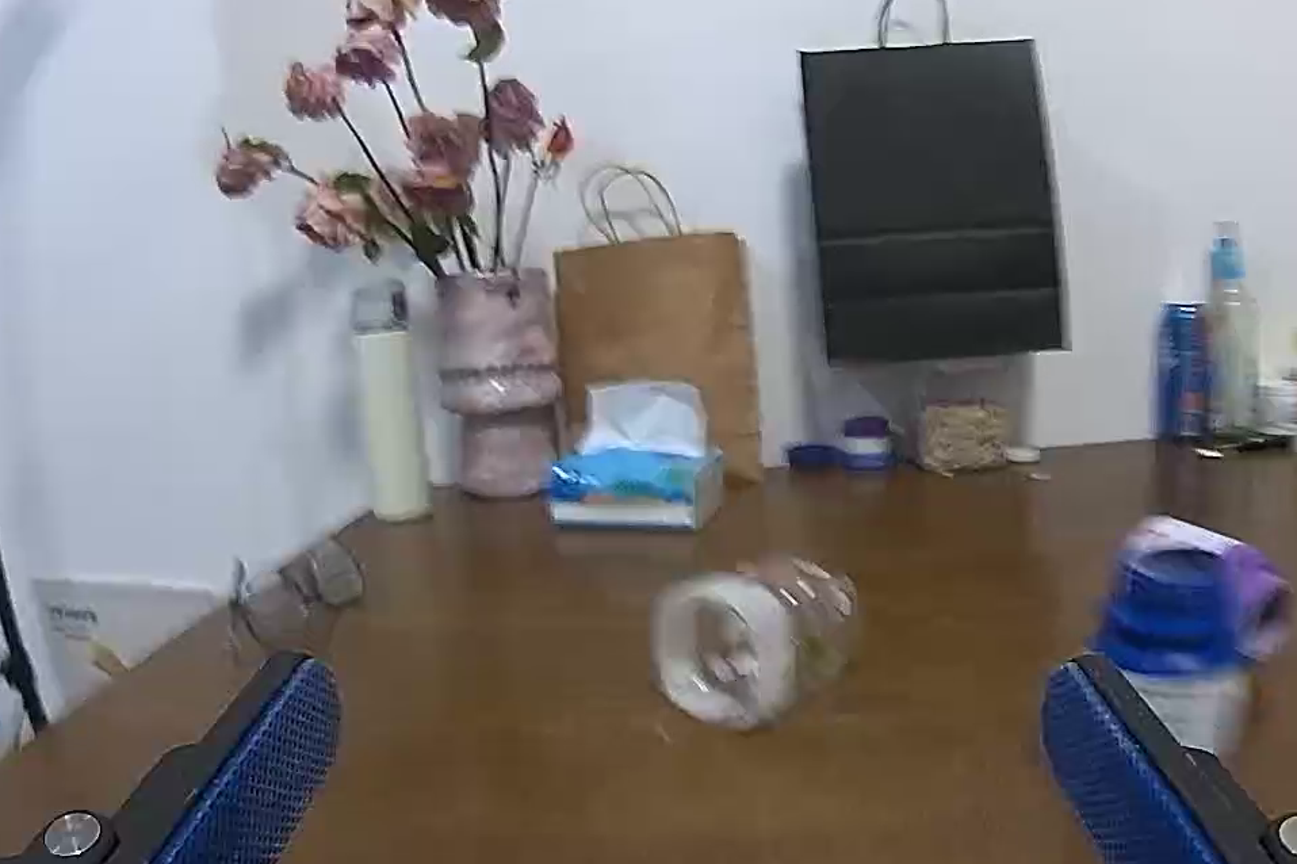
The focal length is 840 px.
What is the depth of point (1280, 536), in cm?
53.8
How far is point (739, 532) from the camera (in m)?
0.704
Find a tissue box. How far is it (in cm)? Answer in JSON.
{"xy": [681, 490], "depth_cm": 70.8}
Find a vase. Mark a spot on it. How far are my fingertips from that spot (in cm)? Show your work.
Where the fingertips would meet: pixel (684, 631), depth ≈ 13.1 cm
Vase: pixel (501, 387), depth ≈ 85.5 cm
Ahead = object depth - fingertip depth = 85.5 - 13.1 = 72.4 cm
Right of the fingertips ≈ -19.2 cm
Down from the fingertips ≈ -6.1 cm
Straight-line distance = √(ahead² + right² + down²) = √(72.4² + (-19.2)² + (-6.1)²) = 75.2 cm
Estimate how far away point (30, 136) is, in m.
0.958
